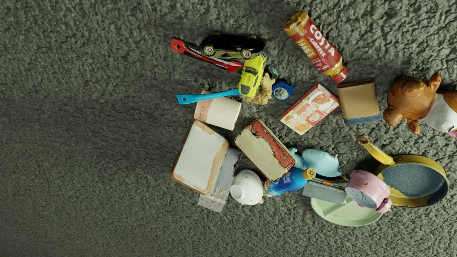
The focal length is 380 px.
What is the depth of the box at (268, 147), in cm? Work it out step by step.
Opposite edges: (245, 126), (287, 172)
Physical span ~ 17.1 cm
Span in the image = sqrt((287 - 245)**2 + (172 - 126)**2) = 62 px
Distance = focal length * physical span / span in the image = 380 * 17.1 / 62 = 104.8 cm
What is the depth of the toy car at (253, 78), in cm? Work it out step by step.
Opposite edges: (261, 54), (248, 97)
Physical span ~ 10.3 cm
Span in the image = sqrt((261 - 248)**2 + (97 - 54)**2) = 45 px
Distance = focal length * physical span / span in the image = 380 * 10.3 / 45 = 87.0 cm
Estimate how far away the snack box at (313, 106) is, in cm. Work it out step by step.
Opposite edges: (290, 128), (330, 92)
Physical span ~ 13.8 cm
Span in the image = sqrt((330 - 290)**2 + (128 - 92)**2) = 54 px
Distance = focal length * physical span / span in the image = 380 * 13.8 / 54 = 97.1 cm
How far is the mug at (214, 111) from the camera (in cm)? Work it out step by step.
Opposite edges: (196, 104), (238, 116)
Physical span ~ 11.7 cm
Span in the image = sqrt((238 - 196)**2 + (116 - 104)**2) = 44 px
Distance = focal length * physical span / span in the image = 380 * 11.7 / 44 = 101.0 cm
